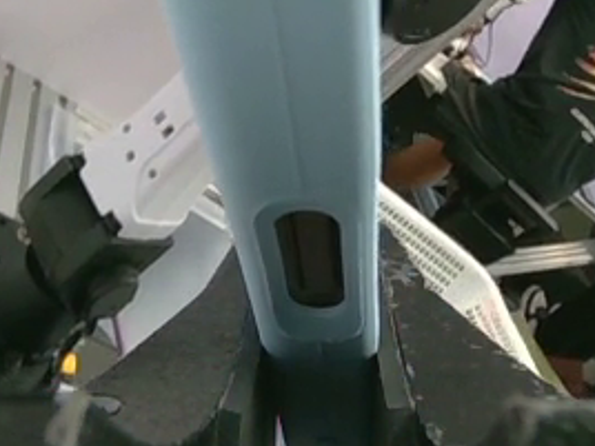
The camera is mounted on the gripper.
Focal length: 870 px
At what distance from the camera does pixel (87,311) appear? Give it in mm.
559 millimetres
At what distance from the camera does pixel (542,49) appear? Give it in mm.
1970 millimetres
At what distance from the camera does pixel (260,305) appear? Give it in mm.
90 millimetres
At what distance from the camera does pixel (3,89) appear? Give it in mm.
795 millimetres
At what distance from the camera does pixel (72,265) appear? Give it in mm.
530 millimetres
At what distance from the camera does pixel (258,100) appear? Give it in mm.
67 millimetres
